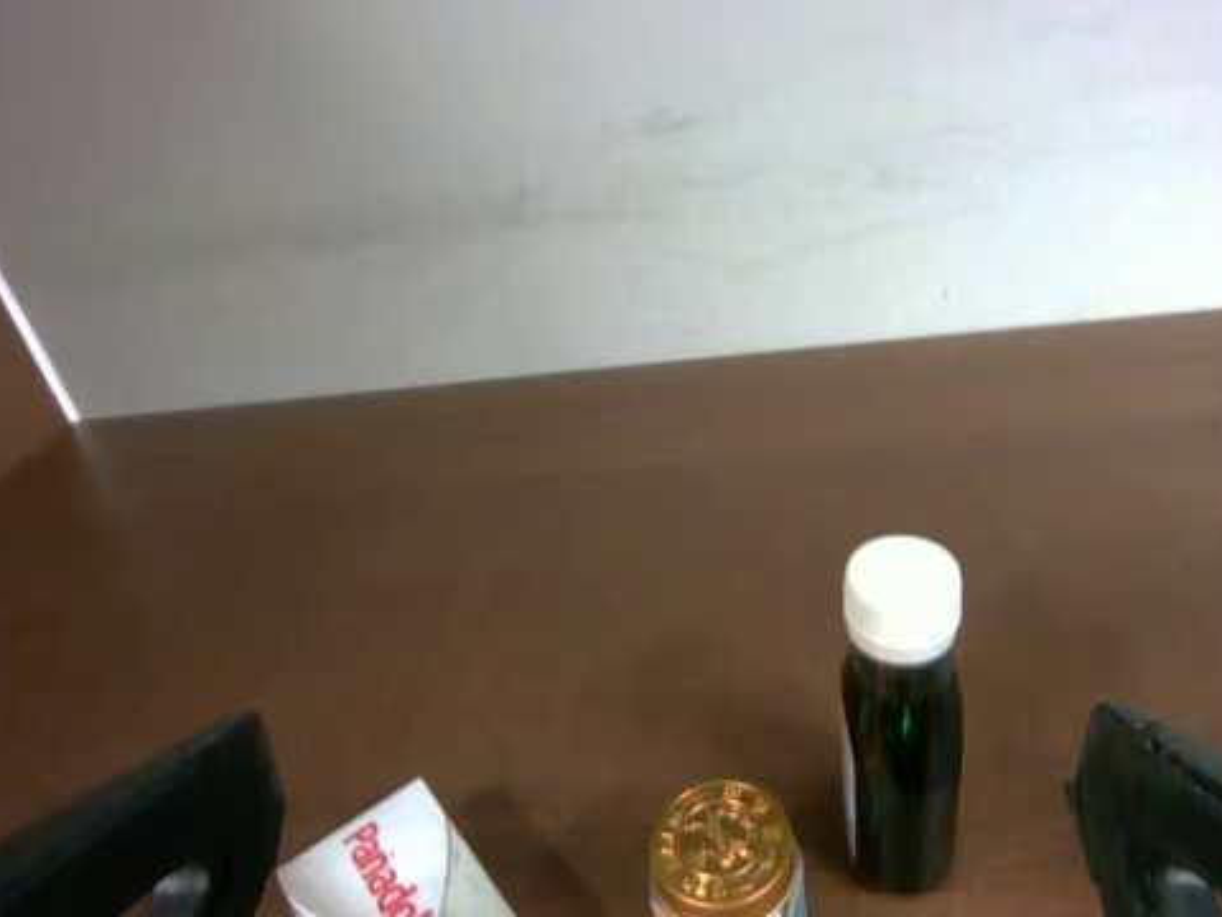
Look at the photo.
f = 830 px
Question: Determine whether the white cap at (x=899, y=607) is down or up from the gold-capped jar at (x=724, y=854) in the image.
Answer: up

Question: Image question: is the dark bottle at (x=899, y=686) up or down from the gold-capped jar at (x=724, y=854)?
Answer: up

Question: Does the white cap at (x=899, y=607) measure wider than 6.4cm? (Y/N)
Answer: N

